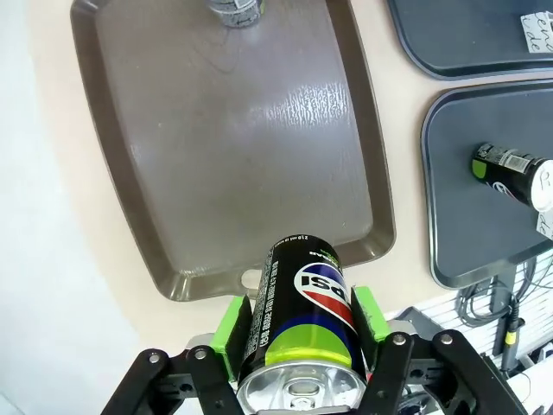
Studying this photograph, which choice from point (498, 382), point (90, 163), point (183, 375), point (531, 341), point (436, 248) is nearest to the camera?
point (498, 382)

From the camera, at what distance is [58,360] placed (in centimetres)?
45.4

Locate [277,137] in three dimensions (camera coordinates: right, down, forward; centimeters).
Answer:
(-0.5, -8.9, 31.6)

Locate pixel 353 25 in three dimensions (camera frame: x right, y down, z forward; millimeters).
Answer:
(69, -191, 254)

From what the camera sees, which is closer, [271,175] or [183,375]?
[183,375]

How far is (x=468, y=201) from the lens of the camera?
0.351m

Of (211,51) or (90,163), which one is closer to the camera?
(211,51)

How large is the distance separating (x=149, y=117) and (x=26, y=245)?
0.943 feet

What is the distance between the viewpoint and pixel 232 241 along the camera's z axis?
0.360m

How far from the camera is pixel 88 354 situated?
44.1cm

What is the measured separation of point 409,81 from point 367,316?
28.6cm

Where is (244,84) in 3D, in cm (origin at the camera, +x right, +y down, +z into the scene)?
(-3.9, -14.1, 29.4)

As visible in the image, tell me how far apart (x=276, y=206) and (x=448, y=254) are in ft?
0.784

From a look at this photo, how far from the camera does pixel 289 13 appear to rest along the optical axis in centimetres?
26.6

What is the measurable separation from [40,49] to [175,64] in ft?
0.648

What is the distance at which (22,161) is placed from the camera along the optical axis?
0.309m

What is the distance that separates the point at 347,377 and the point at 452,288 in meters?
0.366

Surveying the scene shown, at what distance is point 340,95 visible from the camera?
0.301m

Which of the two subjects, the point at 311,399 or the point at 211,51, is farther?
the point at 211,51

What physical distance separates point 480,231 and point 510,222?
0.189 feet

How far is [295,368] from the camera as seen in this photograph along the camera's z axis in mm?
94

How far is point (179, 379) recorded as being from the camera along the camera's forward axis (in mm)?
91

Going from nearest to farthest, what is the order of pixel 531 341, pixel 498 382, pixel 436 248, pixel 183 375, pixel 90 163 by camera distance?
pixel 498 382
pixel 183 375
pixel 90 163
pixel 436 248
pixel 531 341
